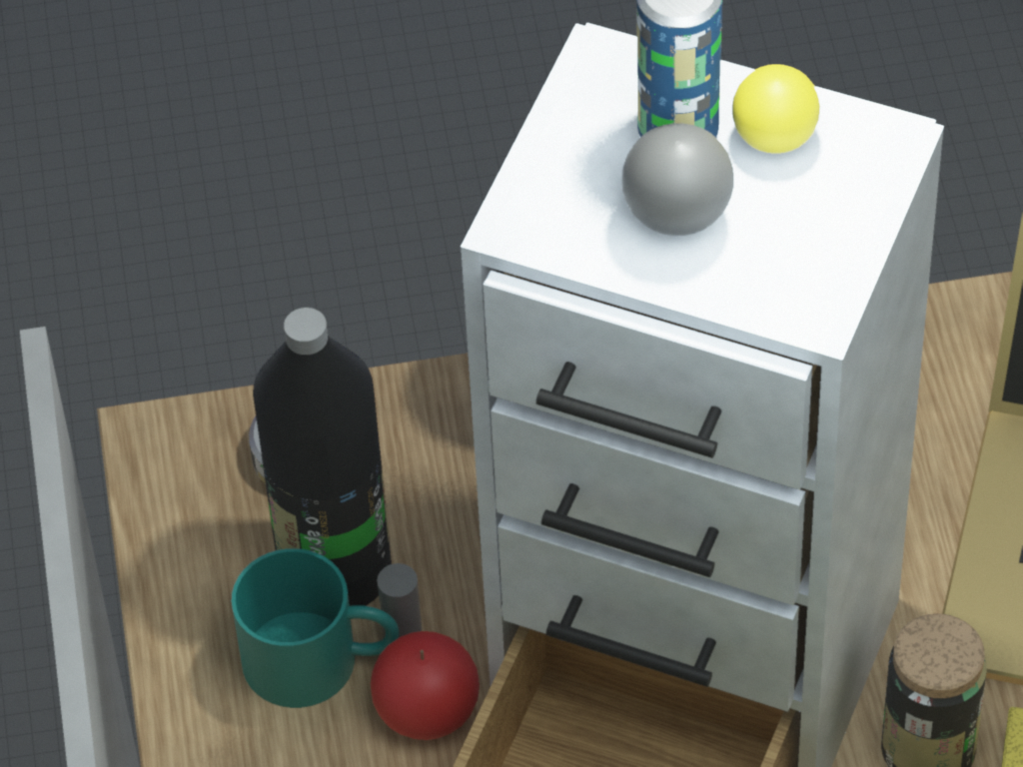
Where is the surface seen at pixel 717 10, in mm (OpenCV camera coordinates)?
(128, -231, 2342)

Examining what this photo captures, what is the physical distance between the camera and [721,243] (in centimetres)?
239.8

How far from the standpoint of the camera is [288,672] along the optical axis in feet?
9.250

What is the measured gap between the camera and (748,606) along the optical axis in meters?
2.580

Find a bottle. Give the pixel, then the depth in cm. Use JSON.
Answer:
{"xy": [324, 453], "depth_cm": 273.7}

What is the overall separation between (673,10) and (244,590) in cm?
70.3

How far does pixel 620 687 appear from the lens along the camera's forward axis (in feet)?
9.296

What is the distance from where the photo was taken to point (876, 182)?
242.3 centimetres

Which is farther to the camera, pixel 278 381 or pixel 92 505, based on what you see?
pixel 92 505

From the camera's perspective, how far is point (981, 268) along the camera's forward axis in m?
4.149

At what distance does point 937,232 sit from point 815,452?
1.749 metres

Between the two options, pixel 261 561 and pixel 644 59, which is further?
pixel 261 561

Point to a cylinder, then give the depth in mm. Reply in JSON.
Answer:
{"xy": [400, 597], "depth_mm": 2822}

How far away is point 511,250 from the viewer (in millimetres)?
2400

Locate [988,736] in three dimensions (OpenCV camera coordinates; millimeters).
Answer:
(356, 264, 2826)

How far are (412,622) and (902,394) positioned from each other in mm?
454

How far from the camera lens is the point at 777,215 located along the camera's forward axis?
2.410 metres

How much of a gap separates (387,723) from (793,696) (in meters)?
0.325

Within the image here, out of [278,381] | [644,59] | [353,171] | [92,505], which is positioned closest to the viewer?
[644,59]
